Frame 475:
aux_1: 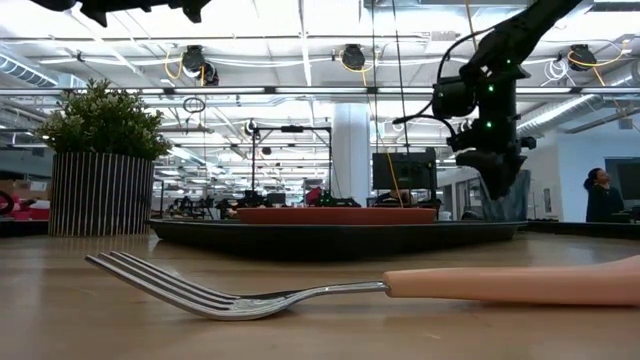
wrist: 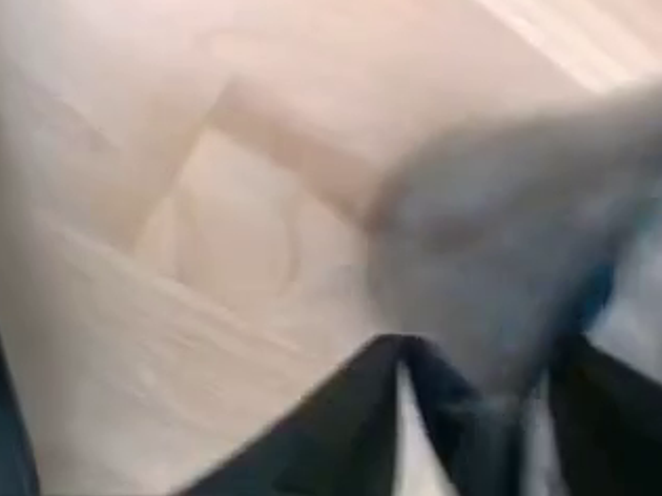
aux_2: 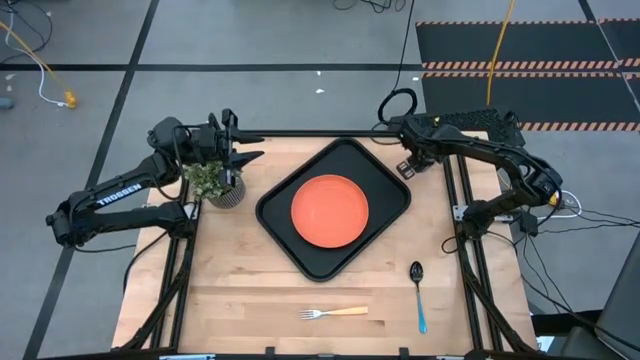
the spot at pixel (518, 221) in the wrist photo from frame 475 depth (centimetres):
17
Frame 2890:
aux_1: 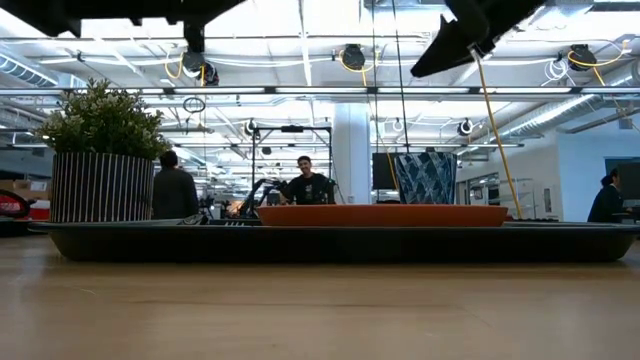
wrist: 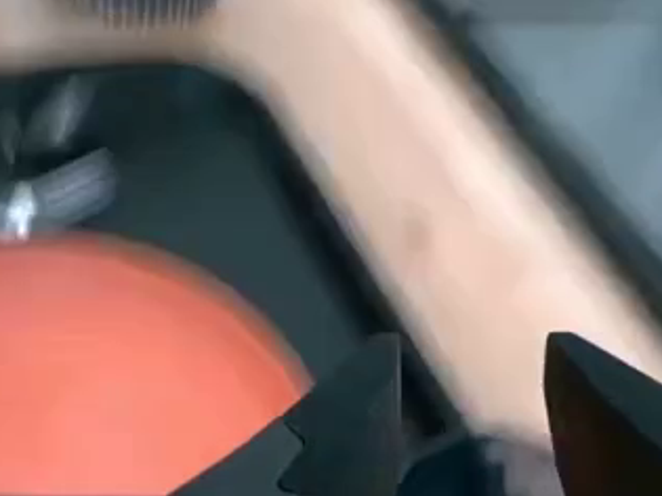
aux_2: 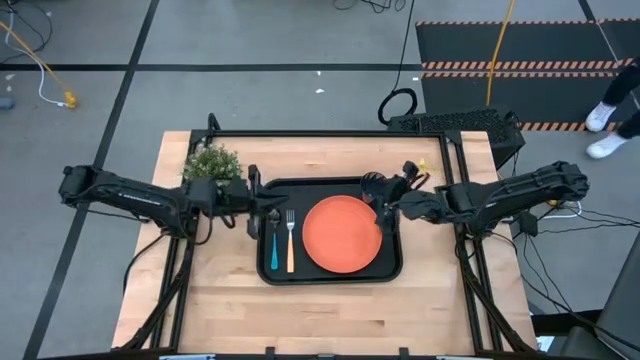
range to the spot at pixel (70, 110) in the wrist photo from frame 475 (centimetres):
15
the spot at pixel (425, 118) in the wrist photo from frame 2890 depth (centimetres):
50
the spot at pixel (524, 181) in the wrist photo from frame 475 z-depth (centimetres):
17
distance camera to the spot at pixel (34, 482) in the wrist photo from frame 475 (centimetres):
14
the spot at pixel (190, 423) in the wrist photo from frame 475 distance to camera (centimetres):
16
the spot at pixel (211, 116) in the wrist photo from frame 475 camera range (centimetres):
15
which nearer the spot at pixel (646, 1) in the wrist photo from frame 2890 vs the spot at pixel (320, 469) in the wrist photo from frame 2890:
spot at pixel (320, 469) in the wrist photo from frame 2890
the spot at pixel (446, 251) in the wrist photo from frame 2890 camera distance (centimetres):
42
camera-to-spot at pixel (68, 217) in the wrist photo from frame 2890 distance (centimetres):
37
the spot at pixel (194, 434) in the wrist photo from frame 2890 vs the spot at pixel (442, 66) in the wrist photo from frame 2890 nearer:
spot at pixel (194, 434) in the wrist photo from frame 2890
